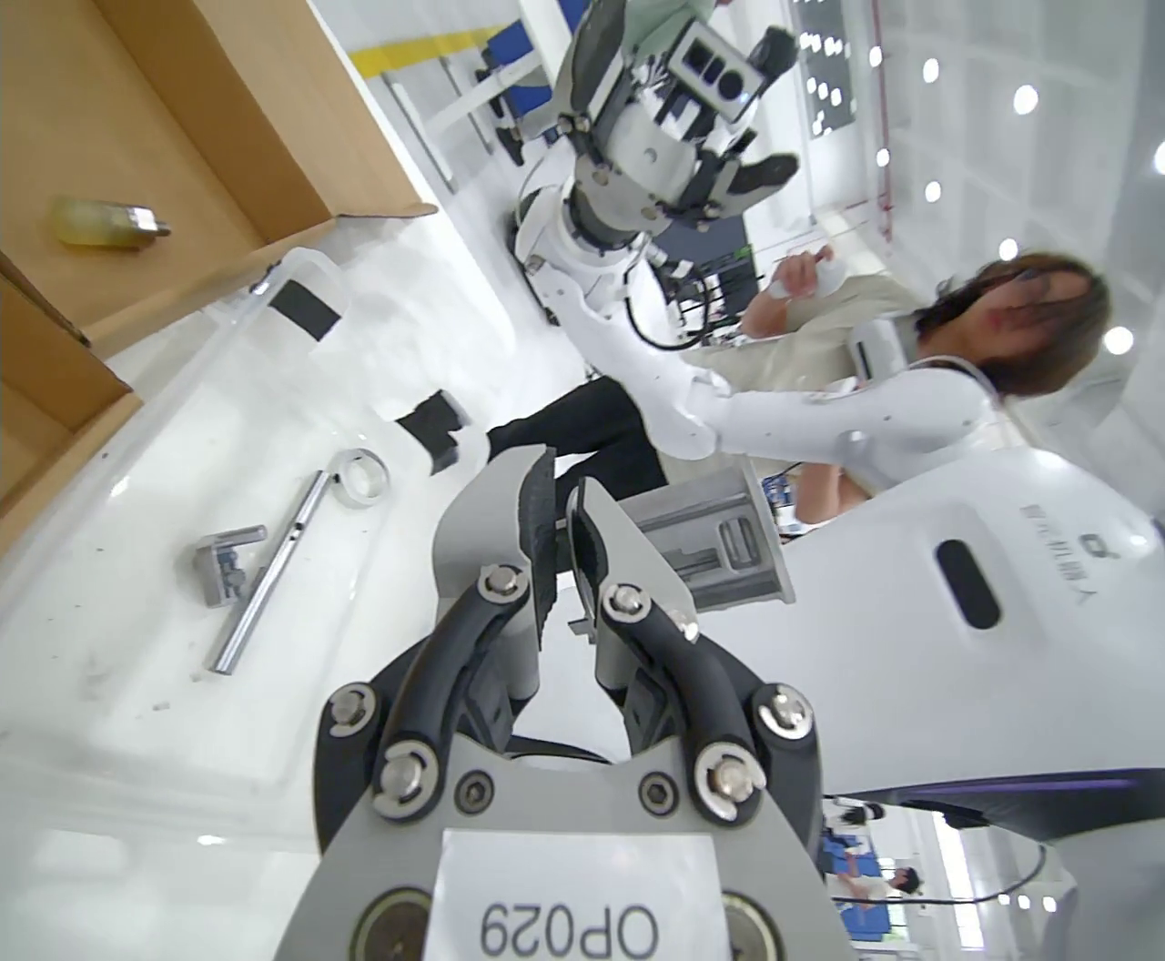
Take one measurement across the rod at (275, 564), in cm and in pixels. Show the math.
True size ≈ 15.2 cm
Edges: (219, 673), (325, 471)
Apparent size = √((325 − 219)² + (673 − 471)²) = 228 px
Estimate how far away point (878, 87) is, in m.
4.80
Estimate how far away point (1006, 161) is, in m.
3.61
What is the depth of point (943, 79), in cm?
394.5
